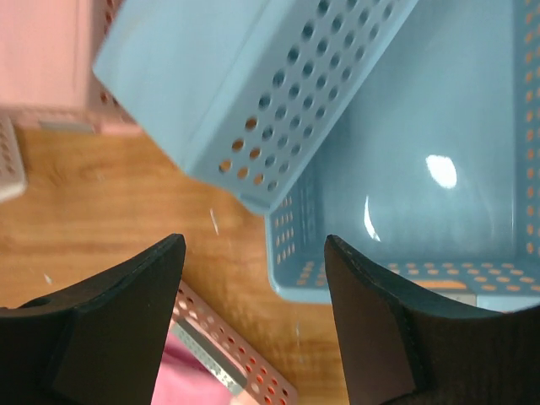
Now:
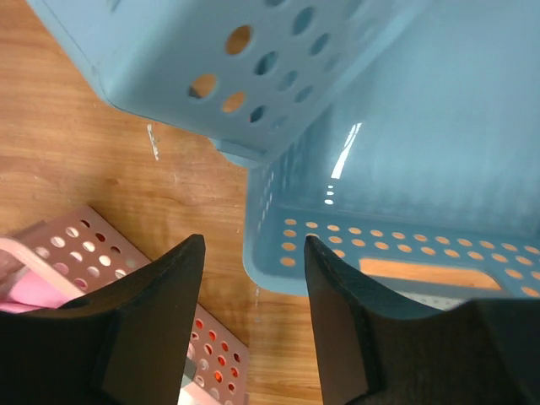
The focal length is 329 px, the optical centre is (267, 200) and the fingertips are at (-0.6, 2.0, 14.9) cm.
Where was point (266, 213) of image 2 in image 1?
[288, 253]
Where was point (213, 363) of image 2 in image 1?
[263, 389]
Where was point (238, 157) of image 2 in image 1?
[254, 209]
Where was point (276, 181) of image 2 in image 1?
[297, 236]
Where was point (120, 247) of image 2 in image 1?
[193, 298]
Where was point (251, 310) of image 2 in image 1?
[295, 351]
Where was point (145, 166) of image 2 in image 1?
[209, 238]
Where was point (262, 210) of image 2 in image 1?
[282, 248]
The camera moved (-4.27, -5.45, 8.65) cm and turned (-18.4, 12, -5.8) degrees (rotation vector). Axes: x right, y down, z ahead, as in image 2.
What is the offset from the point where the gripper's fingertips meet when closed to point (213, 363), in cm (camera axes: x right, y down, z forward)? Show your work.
Same point in image 1: (263, 389)
Lens distortion: small
Corrected for the turn = (263, 389) rotated by (18.4, -12, 5.8) degrees = (184, 265)
Parallax in y = 265 - 363 = -98 px
Pixels from centre = 265 - 200 = 65 px
Depth = (focal length * move down - pixels from centre * move ahead) / parallax = (329 * (-5.45) - 65 * 8.65) / (-98) = (-1793.05 - 562.25) / (-98) = -2355.3 / (-98) = 24.0 cm
Right of the camera = (x - centre x) * depth / focal length = (213 - 267) * 24.0 / 329 = -3.9 cm
Down from the camera = (y - centre y) * depth / focal length = (363 - 200) * 24.0 / 329 = 11.9 cm
Offset = (right, down, depth) - fingertips = (-3.9, 11.9, 24.0) - (-0.6, 2.0, 14.9) = (-3.3, 9.9, 9.1) cm
Would closing now pinch that exact spot? no
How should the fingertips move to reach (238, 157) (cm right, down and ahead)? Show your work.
Same point in image 1: (254, 209)
Lens distortion: small
Corrected for the turn = (254, 209) rotated by (18.4, -12, 5.8) degrees = (185, 94)
Parallax in y = 94 - 157 = -63 px
Pixels from centre = 94 - 200 = -106 px
Depth = (focal length * move down - pixels from centre * move ahead) / parallax = (329 * (-5.45) - (-106) * 8.65) / (-63) = (-1793.05 - (-916.9)) / (-63) = -876.15 / (-63) = 13.9 cm
Right of the camera = (x - centre x) * depth / focal length = (238 - 267) * 13.9 / 329 = -1.2 cm
Down from the camera = (y - centre y) * depth / focal length = (157 - 200) * 13.9 / 329 = -1.8 cm
Offset = (right, down, depth) - fingertips = (-1.2, -1.8, 13.9) - (-0.6, 2.0, 14.9) = (-0.6, -3.8, -1.0) cm
Would closing now pinch that exact spot? no
